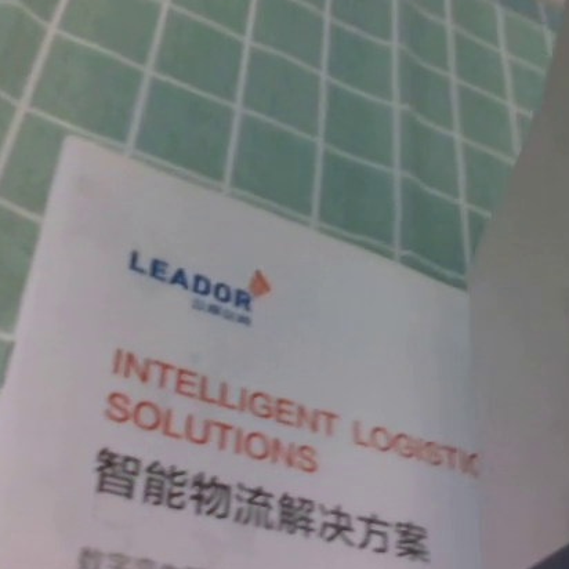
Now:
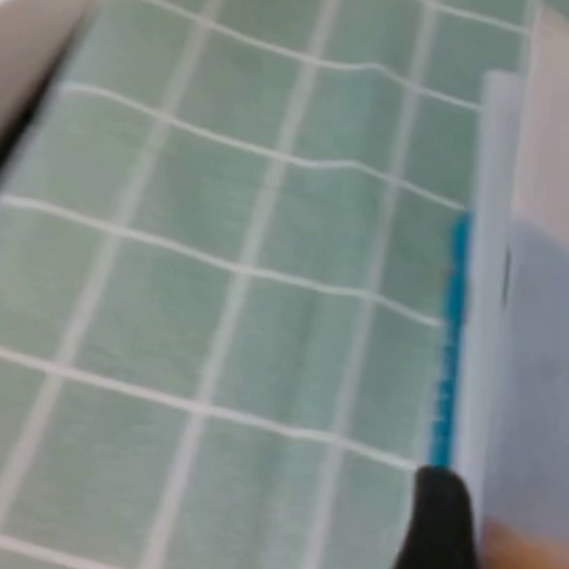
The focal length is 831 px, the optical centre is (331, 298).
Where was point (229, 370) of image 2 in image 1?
out of view
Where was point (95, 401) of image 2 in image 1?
out of view
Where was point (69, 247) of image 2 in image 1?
out of view
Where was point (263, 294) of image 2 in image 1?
out of view
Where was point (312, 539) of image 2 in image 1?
out of view
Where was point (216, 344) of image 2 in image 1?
out of view
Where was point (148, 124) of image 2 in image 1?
out of view
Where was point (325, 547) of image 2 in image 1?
out of view
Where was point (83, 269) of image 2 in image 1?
out of view
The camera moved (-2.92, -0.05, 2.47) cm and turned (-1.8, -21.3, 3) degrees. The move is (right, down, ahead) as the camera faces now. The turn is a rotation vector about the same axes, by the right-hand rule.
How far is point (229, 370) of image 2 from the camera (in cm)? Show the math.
Same point in image 1: out of view, so can't triangulate
Estimated depth ~ 24.7 cm
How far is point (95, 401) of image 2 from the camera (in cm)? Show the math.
Same point in image 1: out of view, so can't triangulate
Estimated depth ~ 23.8 cm
